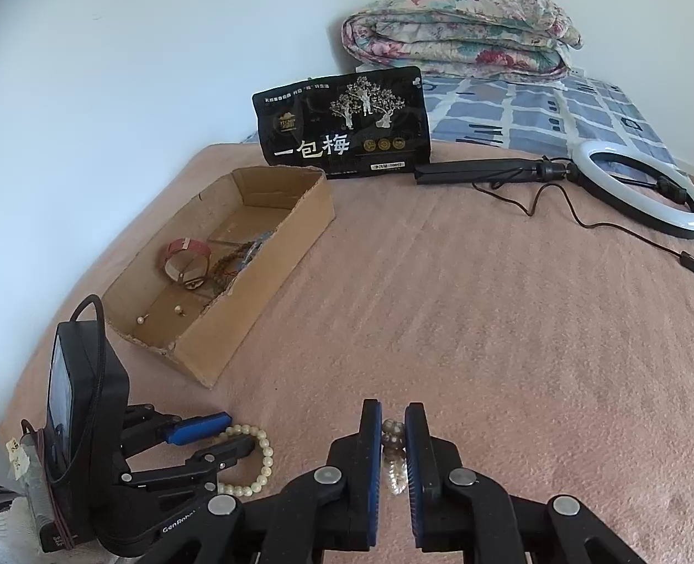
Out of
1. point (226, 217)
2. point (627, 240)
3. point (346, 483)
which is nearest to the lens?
point (346, 483)

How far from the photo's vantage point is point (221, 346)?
0.28 m

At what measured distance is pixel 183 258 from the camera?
0.37m

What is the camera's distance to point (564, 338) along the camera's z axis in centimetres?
23.2

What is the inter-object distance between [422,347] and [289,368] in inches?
4.30

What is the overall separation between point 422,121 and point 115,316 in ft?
1.43

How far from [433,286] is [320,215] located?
0.15 m

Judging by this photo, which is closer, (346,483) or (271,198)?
(346,483)

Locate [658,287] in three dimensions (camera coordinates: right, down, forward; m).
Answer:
(0.317, -0.006, 0.240)

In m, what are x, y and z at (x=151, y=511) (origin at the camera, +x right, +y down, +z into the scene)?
(-0.109, 0.114, 0.127)

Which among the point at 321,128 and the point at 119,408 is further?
the point at 321,128

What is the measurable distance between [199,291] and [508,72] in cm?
103.5

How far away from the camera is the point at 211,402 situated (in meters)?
0.26

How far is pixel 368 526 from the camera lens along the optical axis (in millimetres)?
61

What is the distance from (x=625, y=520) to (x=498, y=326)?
186mm

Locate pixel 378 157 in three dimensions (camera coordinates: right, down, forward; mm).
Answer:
(39, -171, 443)

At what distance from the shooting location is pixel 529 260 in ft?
0.99

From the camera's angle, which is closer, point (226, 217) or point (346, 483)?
point (346, 483)

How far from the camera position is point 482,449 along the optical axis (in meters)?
0.19

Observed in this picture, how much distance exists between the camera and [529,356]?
230 mm

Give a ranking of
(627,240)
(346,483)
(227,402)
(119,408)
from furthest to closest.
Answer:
1. (627,240)
2. (227,402)
3. (119,408)
4. (346,483)

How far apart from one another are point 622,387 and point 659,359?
0.06 m

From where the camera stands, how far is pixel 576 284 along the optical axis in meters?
0.27
